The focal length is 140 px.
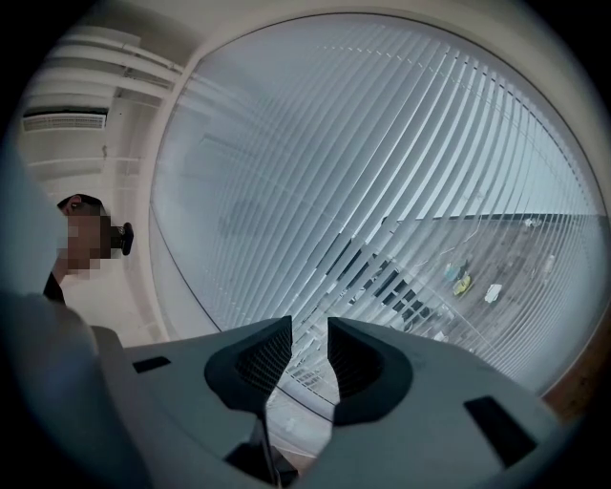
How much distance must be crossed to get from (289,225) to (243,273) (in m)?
0.168

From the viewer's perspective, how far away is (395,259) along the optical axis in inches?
7.39

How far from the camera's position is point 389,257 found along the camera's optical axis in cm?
19.1

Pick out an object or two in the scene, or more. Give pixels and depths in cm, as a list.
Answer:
- blinds [382, 171]: 17.5 cm

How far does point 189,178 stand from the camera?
0.365 meters

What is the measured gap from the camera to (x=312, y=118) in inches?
7.77

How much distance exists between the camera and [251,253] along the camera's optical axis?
0.293 m

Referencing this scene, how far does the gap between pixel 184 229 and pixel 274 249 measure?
1.318 feet

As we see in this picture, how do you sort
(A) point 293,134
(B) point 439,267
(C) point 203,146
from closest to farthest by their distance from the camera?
(B) point 439,267, (A) point 293,134, (C) point 203,146

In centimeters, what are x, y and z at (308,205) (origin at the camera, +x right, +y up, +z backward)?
(0.2, 6.2, -22.6)

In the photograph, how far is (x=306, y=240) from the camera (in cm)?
23.8

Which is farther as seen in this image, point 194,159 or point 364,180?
point 194,159

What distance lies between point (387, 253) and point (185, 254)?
2.009ft

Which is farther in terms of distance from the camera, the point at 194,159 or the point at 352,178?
the point at 194,159

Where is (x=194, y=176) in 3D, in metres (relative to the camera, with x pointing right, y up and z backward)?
(-0.349, 0.210, -0.352)

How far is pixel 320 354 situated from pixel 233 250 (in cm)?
30.7

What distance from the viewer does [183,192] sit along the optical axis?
392 millimetres

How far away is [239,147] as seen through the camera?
10.47 inches
